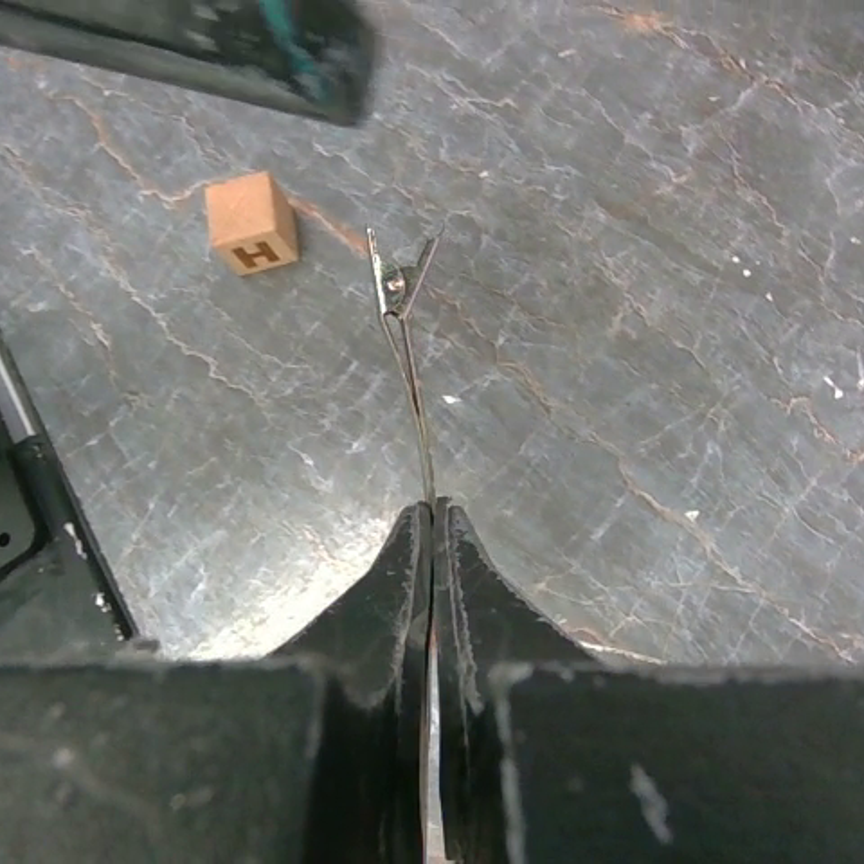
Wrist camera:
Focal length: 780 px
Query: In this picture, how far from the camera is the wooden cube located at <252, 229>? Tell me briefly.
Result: The camera sees the wooden cube located at <252, 229> at a depth of 32.7 cm.
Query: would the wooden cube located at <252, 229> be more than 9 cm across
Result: no
